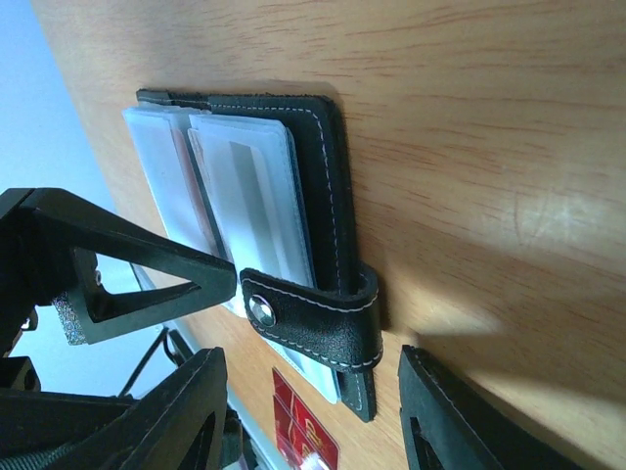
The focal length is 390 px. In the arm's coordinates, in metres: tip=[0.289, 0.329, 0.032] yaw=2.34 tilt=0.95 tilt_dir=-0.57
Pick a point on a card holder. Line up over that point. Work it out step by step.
Card holder: at (329, 322)
Going straight down, the gripper lands at: (320, 363)
Gap right in the picture ≈ 0.000 m
Gap up in the picture ≈ 0.014 m
Picture right, in the arm's axes = (cos(yaw), sin(yaw)) = (cos(2.34), sin(2.34)) = (-0.696, 0.718)
Picture up, in the arm's axes = (-sin(yaw), cos(yaw)) = (-0.718, -0.696)
Move = gap right × picture right + gap up × picture up = 0.000 × (-0.696, 0.718) + 0.014 × (-0.718, -0.696) = (-0.010, -0.010) m
New position = tip + move = (0.289, 0.329) + (-0.010, -0.010) = (0.279, 0.319) m
Distance to move = √((-0.010)² + (-0.010)²) = 0.014 m
Lined up already (within 0.02 m)? 0.014 < 0.02, so yes
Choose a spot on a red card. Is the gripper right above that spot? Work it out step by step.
Red card: at (303, 436)
Going straight down, the gripper lands at: (320, 363)
Gap right in the picture ≈ -0.038 m
Gap up in the picture ≈ -0.126 m
Picture right, in the arm's axes = (cos(yaw), sin(yaw)) = (cos(2.34), sin(2.34)) = (-0.696, 0.718)
Picture up, in the arm's axes = (-sin(yaw), cos(yaw)) = (-0.718, -0.696)
Move = gap right × picture right + gap up × picture up = -0.038 × (-0.696, 0.718) + (-0.126) × (-0.718, -0.696) = (0.117, 0.060) m
New position = tip + move = (0.289, 0.329) + (0.117, 0.060) = (0.406, 0.389) m
Distance to move = √(0.117² + 0.060²) = 0.131 m
Lined up (within 0.02 m)? 0.131 ≥ 0.02, so no
